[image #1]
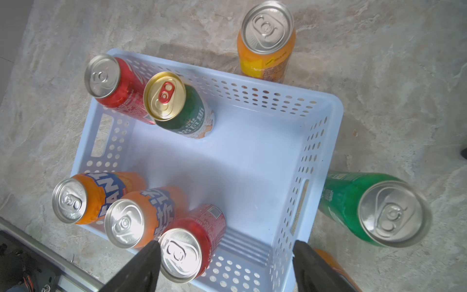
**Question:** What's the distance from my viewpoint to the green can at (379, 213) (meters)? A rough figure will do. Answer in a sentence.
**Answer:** Along the camera's viewing axis, the green can at (379, 213) is 0.15 metres out.

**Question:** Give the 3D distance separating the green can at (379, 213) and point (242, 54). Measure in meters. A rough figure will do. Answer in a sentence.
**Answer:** Point (242, 54) lies at a distance from the green can at (379, 213) of about 0.20 metres.

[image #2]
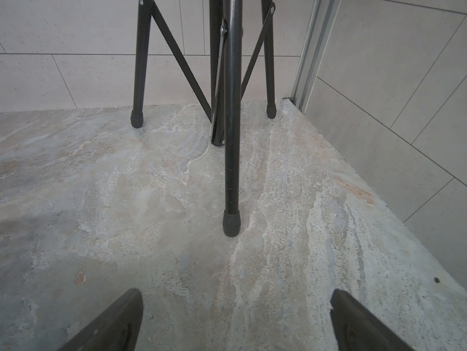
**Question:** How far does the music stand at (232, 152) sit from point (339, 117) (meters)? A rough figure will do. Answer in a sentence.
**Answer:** A straight line from point (339, 117) to the music stand at (232, 152) would be 0.29 metres long.

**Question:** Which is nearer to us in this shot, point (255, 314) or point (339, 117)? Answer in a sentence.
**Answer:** In the comparison between point (255, 314) and point (339, 117), the closer to the camera is point (255, 314).

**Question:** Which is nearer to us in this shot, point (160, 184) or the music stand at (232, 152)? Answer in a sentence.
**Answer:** In the comparison between point (160, 184) and the music stand at (232, 152), the closer to the camera is the music stand at (232, 152).

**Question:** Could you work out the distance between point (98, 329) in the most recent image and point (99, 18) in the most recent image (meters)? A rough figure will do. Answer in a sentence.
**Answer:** The direct distance between point (98, 329) in the most recent image and point (99, 18) in the most recent image works out to 0.41 metres.

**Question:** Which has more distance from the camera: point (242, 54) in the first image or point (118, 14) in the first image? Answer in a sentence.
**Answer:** In terms of distance to the camera, between point (118, 14) in the first image and point (242, 54) in the first image the larger belongs to point (118, 14) in the first image.

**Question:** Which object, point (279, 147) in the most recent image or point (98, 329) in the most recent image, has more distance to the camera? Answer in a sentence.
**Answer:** Of point (279, 147) in the most recent image and point (98, 329) in the most recent image, the one with the larger depth is point (279, 147) in the most recent image.

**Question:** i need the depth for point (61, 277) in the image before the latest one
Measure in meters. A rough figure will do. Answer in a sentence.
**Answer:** Point (61, 277) in the image before the latest one has a depth from the camera of 0.35 metres.

